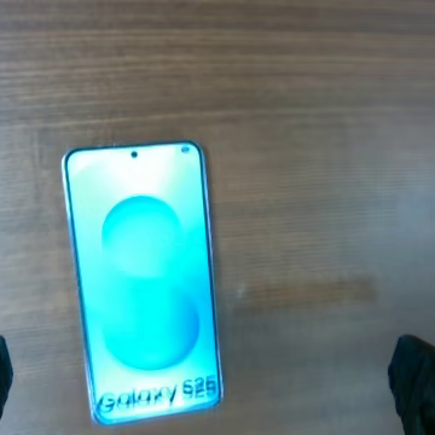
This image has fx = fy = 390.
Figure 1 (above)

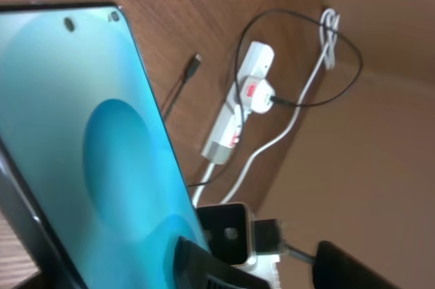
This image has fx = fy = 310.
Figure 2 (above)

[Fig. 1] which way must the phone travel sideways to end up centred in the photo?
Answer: Right.
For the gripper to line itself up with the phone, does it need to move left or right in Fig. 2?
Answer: Left.
